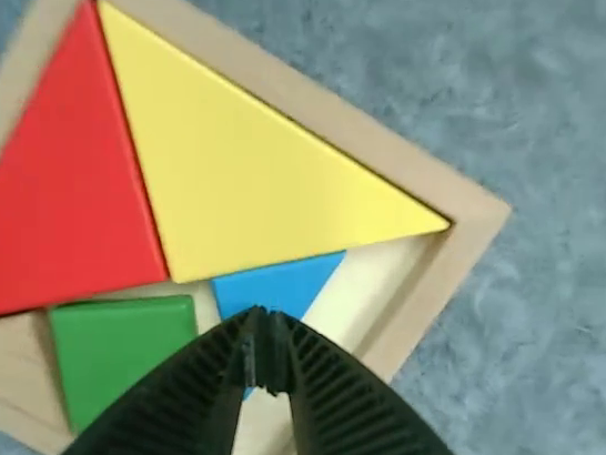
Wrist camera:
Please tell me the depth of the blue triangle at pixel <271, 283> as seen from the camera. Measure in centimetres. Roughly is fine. Approximately 13 centimetres.
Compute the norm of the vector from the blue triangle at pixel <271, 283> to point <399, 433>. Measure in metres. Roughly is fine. Approximately 0.05 metres.
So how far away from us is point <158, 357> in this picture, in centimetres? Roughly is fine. Approximately 13 centimetres.
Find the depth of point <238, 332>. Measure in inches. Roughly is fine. Approximately 4 inches.
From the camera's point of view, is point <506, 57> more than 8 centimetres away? Yes.
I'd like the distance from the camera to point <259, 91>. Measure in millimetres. Approximately 119 millimetres.
